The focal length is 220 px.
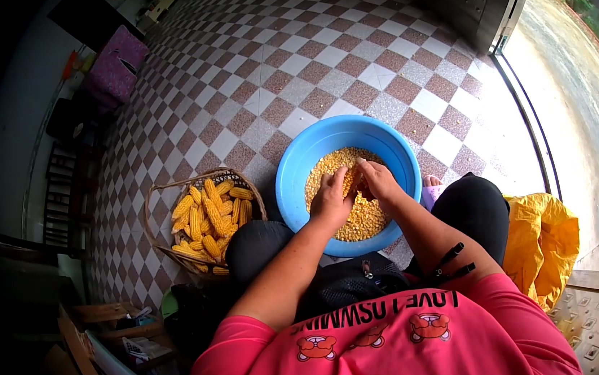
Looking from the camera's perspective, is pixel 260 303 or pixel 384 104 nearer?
pixel 260 303

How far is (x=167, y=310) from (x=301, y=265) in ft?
2.08

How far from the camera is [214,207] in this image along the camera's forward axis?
826 millimetres

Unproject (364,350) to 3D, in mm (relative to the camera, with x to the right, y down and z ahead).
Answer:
(57, 151, 159)

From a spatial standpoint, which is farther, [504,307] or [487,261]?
[487,261]

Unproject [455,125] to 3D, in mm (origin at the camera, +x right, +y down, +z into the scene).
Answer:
(641, -267, 730)

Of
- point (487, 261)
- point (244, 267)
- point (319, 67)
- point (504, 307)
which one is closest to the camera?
point (504, 307)

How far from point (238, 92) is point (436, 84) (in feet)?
3.29

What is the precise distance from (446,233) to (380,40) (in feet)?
3.52

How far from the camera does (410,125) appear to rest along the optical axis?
79.7 cm

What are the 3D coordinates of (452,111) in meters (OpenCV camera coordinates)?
(0.646, -0.337, 0.743)

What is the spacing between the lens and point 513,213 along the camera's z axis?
1.301ft

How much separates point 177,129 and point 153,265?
827 millimetres

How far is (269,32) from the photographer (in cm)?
118.7

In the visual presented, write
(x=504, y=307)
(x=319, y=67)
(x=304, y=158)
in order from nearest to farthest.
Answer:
(x=504, y=307)
(x=304, y=158)
(x=319, y=67)

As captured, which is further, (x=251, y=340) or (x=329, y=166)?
(x=329, y=166)

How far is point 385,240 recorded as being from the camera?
0.62 m

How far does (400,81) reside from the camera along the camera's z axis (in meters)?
0.84

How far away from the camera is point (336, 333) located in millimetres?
198

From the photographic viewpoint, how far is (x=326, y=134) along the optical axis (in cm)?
72.6

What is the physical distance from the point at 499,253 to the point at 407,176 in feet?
1.36

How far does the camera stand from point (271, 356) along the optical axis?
7.26 inches

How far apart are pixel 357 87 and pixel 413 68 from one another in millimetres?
300
